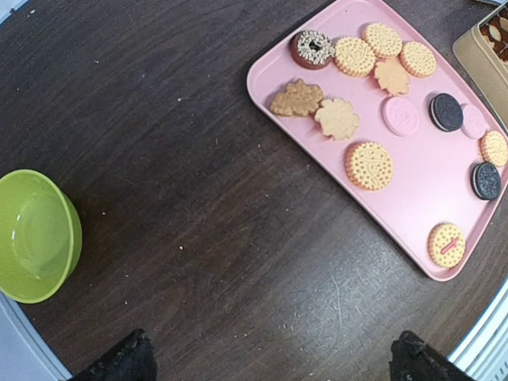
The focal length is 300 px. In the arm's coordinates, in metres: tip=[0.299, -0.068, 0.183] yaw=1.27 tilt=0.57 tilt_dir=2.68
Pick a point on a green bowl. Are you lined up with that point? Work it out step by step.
Green bowl: at (28, 235)
Where the gripper would land: (252, 279)
Error right in the picture ≈ -0.223 m
Error up in the picture ≈ 0.031 m
Picture right, in the arm's axes = (cos(yaw), sin(yaw)) = (cos(1.27), sin(1.27)) = (0.296, 0.955)
Picture up, in the arm's axes = (-sin(yaw), cos(yaw)) = (-0.955, 0.296)
Move = error right × picture right + error up × picture up = -0.223 × (0.296, 0.955) + 0.031 × (-0.955, 0.296) = (-0.096, -0.204) m
New position = tip + move = (0.299, -0.068) + (-0.096, -0.204) = (0.203, -0.272) m
Distance to move = √((-0.096)² + (-0.204)²) = 0.225 m
Lined up (within 0.02 m)? 0.225 ≥ 0.02, so no
